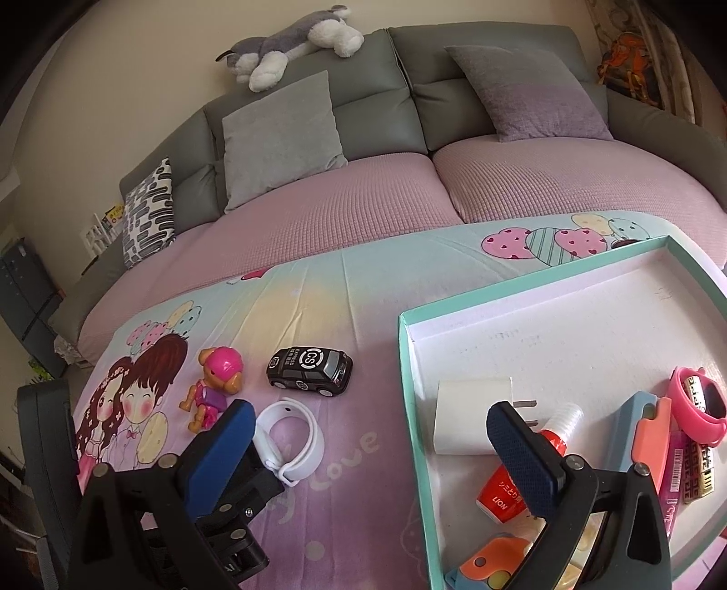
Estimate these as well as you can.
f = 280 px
true distance the point at (564,518) to the point at (256,262)	480 mm
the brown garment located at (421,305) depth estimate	not found
teal tray (x, y)	(410,404)
